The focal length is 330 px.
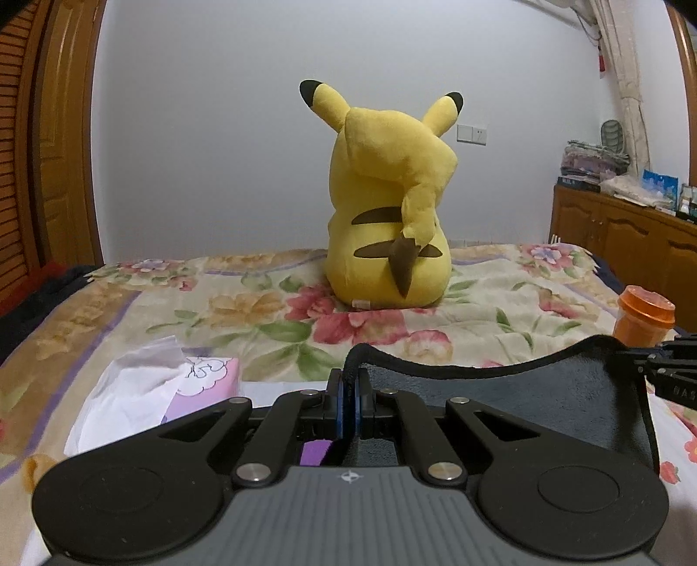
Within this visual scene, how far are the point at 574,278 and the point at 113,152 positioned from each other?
6.547 ft

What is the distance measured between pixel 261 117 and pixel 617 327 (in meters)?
1.491

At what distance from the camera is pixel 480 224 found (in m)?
1.609

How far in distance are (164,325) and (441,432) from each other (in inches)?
20.57

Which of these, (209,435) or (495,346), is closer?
(209,435)

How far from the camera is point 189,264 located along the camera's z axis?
2.375ft

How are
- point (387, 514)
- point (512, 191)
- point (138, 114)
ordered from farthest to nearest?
1. point (512, 191)
2. point (138, 114)
3. point (387, 514)

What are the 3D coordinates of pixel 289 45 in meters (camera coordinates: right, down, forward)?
(-0.293, -1.175, 1.123)

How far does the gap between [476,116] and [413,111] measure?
0.339m

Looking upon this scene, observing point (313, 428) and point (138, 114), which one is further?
point (138, 114)

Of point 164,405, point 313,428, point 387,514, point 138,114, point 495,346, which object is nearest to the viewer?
point 387,514

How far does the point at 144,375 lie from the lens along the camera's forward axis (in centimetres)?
22.1

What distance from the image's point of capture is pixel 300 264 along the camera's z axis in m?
0.727

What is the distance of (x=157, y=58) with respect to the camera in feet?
3.341

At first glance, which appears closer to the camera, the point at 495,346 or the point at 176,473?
the point at 176,473

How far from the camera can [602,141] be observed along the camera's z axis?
1388 millimetres

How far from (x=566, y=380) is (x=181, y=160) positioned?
1.623m

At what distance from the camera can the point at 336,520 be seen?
0.046 m

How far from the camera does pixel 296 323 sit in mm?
492

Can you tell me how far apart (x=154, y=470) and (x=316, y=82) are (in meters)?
0.724

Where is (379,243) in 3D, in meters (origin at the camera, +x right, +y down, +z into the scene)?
(0.043, -0.093, 0.515)

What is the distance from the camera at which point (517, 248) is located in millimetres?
878

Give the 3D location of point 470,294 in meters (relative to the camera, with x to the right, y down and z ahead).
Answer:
(0.232, -0.013, 0.612)
